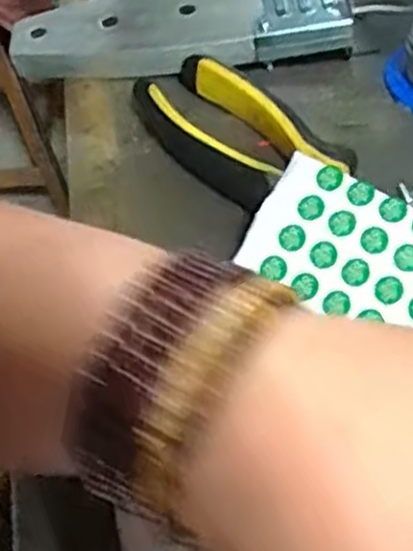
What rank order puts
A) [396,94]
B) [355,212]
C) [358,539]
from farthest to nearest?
[396,94], [355,212], [358,539]

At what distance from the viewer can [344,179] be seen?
265mm

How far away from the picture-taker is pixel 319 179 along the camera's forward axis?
267mm

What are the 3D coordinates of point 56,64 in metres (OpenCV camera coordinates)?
(-0.071, -0.099, 0.350)

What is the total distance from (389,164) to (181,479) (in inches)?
8.40

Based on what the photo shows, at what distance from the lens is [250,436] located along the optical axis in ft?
0.428

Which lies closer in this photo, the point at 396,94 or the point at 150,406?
the point at 150,406

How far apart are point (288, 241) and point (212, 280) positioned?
0.115m

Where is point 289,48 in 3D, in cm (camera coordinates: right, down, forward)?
(3.9, -10.6, 34.1)

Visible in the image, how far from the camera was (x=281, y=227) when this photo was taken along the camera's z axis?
267mm

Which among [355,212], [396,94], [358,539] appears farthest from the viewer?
[396,94]

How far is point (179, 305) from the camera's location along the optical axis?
14.7 cm

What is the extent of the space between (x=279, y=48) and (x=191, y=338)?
9.26 inches

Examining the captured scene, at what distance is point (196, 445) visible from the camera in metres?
0.133

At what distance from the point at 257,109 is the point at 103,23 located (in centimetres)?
9.3

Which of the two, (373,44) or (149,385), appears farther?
(373,44)

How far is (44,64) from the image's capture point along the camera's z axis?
351mm

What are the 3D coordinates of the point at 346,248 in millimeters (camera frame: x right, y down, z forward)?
(49, -10, 258)

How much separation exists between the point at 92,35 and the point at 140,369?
254 mm

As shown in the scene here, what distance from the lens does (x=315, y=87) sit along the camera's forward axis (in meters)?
0.352

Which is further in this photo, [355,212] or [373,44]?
[373,44]

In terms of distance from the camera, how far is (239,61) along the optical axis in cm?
34.4
